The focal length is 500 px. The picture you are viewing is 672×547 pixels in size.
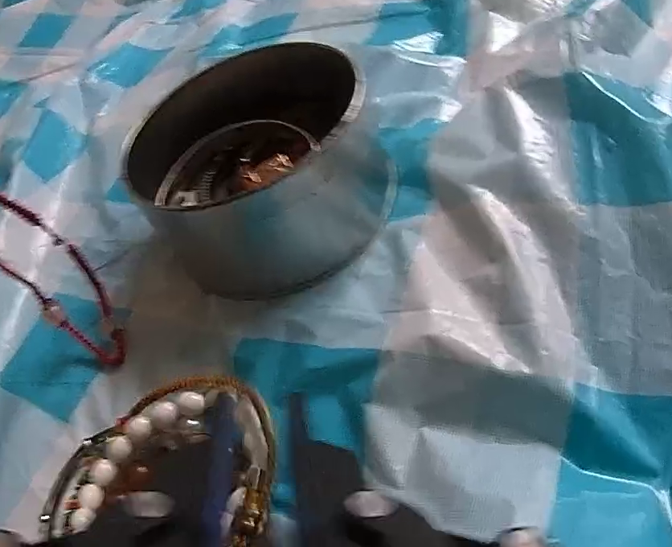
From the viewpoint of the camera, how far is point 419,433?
0.433 ft

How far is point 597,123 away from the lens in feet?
0.488

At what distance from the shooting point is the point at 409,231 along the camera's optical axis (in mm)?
173

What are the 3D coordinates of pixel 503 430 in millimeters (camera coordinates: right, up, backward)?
(46, -41, -124)

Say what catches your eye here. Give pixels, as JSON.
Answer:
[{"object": "thin red cord", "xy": [48, 273]}, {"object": "gold chain", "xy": [263, 474]}, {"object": "white bead bracelet", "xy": [129, 450]}, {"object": "round metal tin", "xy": [257, 184]}]

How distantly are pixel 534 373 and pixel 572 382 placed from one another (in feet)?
0.037

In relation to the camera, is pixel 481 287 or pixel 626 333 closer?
pixel 626 333

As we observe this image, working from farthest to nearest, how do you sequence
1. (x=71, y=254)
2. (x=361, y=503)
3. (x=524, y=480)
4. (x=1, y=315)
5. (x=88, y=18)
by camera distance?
1. (x=88, y=18)
2. (x=71, y=254)
3. (x=1, y=315)
4. (x=524, y=480)
5. (x=361, y=503)

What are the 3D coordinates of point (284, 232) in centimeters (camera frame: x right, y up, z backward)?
(-1.7, 1.3, -15.9)

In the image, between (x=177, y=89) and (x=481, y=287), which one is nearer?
(x=481, y=287)

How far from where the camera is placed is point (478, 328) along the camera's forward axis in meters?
0.137

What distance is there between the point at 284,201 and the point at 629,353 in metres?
0.111

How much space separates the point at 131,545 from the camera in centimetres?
6.5

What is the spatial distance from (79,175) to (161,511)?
0.807 feet

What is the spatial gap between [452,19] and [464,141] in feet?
0.357

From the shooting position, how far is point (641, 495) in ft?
0.325

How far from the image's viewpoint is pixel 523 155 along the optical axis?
15.8 cm

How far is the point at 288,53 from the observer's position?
0.647 feet
